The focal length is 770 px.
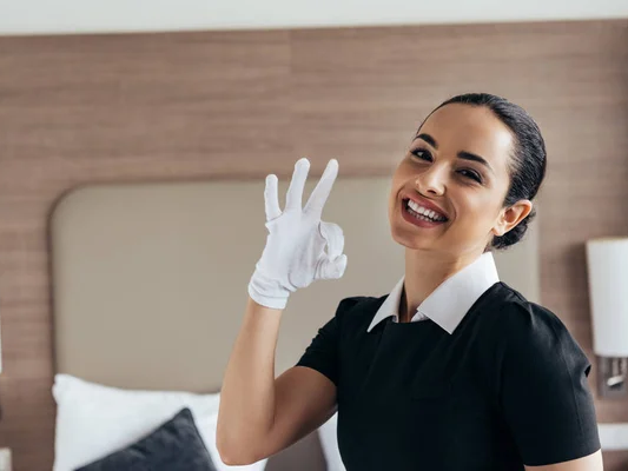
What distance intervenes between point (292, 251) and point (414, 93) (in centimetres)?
162

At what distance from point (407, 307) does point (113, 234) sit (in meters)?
1.63

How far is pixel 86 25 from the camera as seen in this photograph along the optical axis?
8.79 ft

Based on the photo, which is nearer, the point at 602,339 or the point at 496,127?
the point at 496,127

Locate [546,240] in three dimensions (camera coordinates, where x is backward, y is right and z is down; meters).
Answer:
(-2.73, 0.83, 0.02)

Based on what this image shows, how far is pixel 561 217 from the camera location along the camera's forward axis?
2.73 m

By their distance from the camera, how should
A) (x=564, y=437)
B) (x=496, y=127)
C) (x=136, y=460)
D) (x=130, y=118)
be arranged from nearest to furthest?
(x=564, y=437) → (x=496, y=127) → (x=136, y=460) → (x=130, y=118)

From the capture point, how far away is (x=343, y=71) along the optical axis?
2686 millimetres

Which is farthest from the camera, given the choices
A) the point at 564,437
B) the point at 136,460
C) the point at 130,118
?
the point at 130,118

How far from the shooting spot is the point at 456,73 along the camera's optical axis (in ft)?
8.82

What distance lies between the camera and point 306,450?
8.09 ft

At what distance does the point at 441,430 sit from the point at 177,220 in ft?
5.80

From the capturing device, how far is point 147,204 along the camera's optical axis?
2.63 m

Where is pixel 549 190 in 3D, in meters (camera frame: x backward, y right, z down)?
(-2.72, 0.84, -0.16)

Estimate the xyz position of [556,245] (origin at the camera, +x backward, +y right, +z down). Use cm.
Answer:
(-273, 87, 4)

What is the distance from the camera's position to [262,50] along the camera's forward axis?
268 centimetres

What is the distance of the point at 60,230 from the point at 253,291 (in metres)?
1.66

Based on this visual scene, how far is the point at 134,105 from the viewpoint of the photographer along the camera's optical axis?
267cm

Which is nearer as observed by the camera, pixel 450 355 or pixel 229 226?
pixel 450 355

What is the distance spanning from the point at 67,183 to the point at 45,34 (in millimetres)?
516

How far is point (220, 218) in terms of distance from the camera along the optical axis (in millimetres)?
2634

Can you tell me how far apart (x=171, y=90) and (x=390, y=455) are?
1906 millimetres

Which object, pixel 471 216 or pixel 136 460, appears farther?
pixel 136 460
